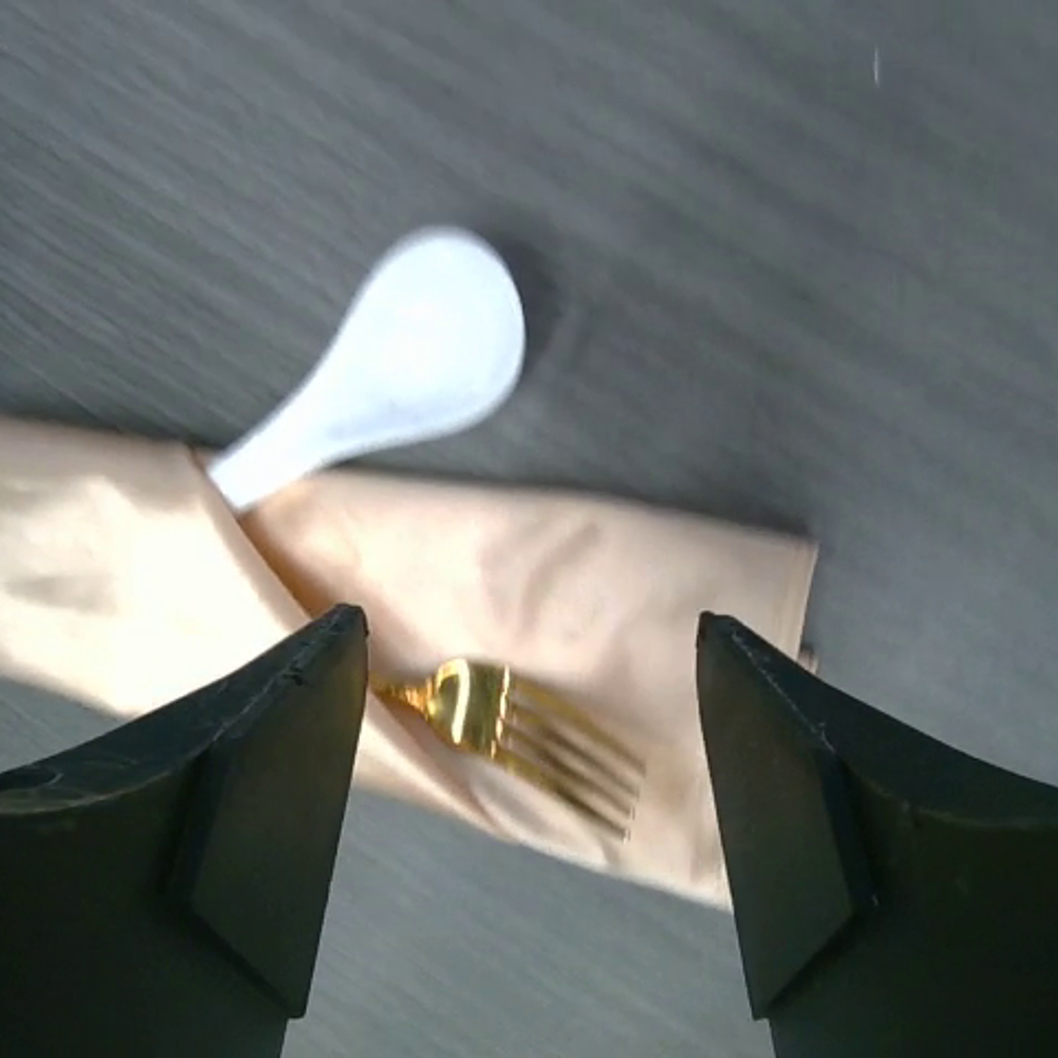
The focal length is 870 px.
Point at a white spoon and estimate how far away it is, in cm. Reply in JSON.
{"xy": [424, 353], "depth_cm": 20.8}
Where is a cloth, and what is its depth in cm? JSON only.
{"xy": [122, 589], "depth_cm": 24.3}
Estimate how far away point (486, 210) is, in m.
0.211
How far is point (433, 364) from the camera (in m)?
0.208
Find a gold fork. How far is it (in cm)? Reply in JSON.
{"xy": [492, 715], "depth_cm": 22.8}
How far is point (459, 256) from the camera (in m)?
0.199
